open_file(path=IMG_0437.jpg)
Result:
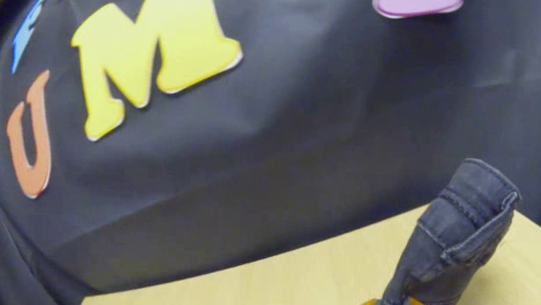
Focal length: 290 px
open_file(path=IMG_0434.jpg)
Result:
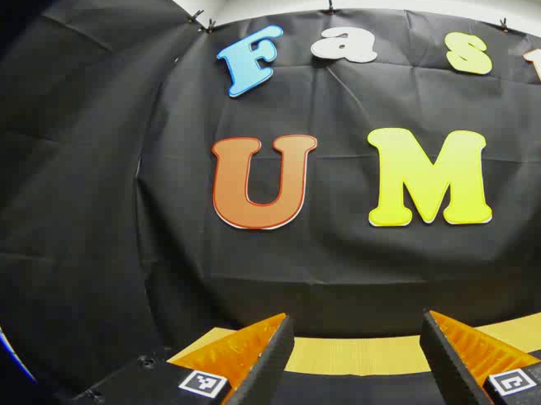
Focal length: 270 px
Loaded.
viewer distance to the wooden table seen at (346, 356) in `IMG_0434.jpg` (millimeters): 461
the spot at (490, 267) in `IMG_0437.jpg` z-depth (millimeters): 232
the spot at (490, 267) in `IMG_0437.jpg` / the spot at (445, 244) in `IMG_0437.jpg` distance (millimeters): 243
